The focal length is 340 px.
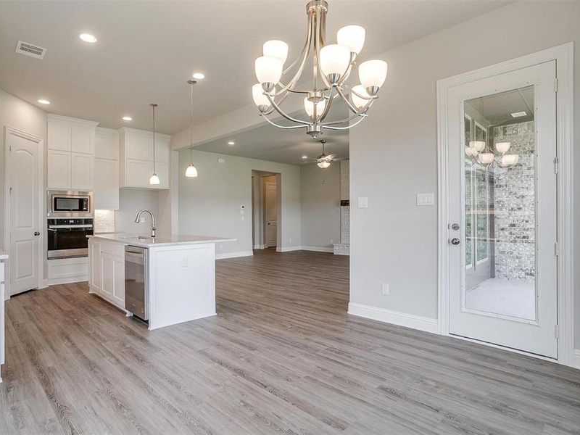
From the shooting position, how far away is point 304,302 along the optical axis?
453cm

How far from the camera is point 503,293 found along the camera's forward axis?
3002mm

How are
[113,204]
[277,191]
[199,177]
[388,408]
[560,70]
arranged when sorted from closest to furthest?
[388,408] < [560,70] < [113,204] < [199,177] < [277,191]

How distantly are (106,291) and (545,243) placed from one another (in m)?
4.80

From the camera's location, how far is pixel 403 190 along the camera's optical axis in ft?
11.6

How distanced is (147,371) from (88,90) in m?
3.97

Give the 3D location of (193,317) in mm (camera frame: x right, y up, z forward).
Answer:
(-1081, -1110, 3756)

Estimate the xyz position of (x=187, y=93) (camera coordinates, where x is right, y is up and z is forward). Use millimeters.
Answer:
(-1468, 1763, 4808)

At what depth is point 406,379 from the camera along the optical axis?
2.42m

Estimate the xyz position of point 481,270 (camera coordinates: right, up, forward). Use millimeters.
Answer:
(1706, -469, 3115)

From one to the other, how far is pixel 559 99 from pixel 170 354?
369 centimetres

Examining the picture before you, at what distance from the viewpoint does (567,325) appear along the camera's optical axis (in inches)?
104

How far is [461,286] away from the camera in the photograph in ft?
10.5

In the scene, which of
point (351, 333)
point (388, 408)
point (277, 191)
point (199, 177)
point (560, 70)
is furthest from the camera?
point (277, 191)

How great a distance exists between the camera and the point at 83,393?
2.17 meters

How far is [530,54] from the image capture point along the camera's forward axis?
9.21ft

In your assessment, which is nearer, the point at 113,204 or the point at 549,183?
the point at 549,183

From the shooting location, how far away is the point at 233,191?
30.9ft

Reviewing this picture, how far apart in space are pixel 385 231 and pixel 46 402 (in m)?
3.16

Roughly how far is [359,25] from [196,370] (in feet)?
10.7

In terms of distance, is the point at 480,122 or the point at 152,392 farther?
the point at 480,122

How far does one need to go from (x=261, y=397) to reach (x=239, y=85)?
149 inches

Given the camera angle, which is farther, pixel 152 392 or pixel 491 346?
pixel 491 346
